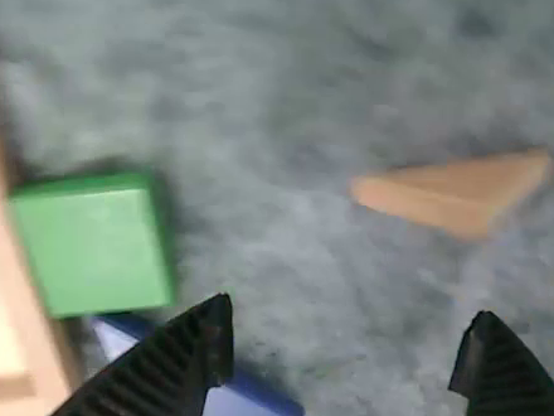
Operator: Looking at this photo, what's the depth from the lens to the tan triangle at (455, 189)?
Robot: Estimated at 13.2 centimeters.
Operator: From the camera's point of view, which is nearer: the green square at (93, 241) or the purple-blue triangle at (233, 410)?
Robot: The green square.
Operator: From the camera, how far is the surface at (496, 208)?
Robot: 12.6 centimeters from the camera.
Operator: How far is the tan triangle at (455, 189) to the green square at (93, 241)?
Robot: 8.8 centimeters or so.
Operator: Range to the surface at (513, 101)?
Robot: Around 13.7 centimeters.
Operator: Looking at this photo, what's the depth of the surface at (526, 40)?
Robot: The surface at (526, 40) sits about 13.2 centimeters away.
